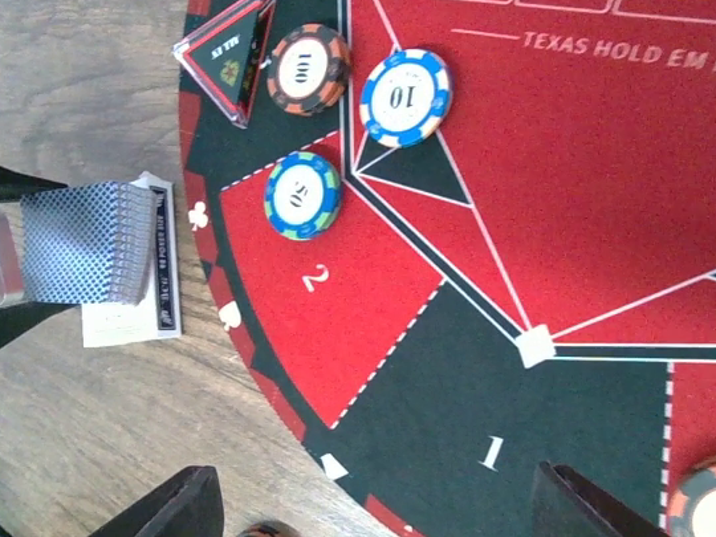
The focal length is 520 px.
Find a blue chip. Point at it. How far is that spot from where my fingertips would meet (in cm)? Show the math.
Where the fingertips would meet: at (375, 495), depth ≈ 9.5 cm
Blue chip: at (406, 96), depth ≈ 21.3 cm
Ahead = object depth - fingertip depth = 21.3 - 9.5 = 11.8 cm
Right of the fingertips ≈ 1.5 cm
Down from the fingertips ≈ -12.2 cm
Total distance = √(ahead² + right² + down²) = √(11.8² + 1.5² + (-12.2)²) = 17.0 cm
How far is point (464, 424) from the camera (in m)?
0.210
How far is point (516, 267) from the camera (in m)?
0.201
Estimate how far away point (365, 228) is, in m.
0.233
